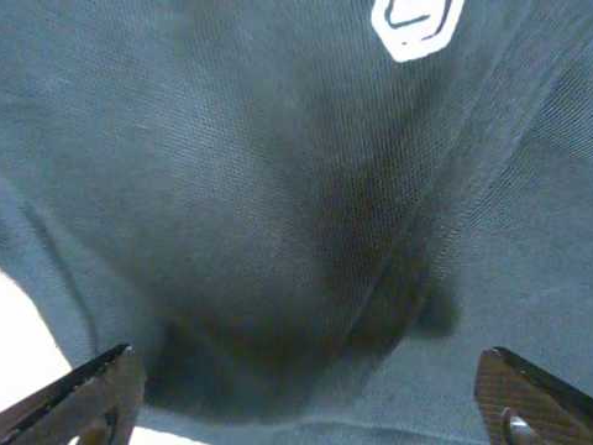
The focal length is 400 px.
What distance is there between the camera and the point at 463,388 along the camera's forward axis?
0.123 metres

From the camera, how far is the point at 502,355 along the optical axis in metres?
0.084

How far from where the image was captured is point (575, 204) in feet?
0.336

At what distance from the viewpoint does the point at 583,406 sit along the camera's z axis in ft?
0.206

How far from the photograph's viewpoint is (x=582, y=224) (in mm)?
104

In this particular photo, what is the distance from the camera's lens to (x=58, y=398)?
67mm

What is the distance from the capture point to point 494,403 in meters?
0.086

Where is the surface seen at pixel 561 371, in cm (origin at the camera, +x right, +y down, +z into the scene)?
(8.0, 4.5, 11.8)

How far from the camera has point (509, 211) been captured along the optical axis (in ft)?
0.341

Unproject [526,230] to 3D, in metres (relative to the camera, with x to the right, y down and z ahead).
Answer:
(0.062, 0.002, 0.106)

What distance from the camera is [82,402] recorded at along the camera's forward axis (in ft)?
0.236
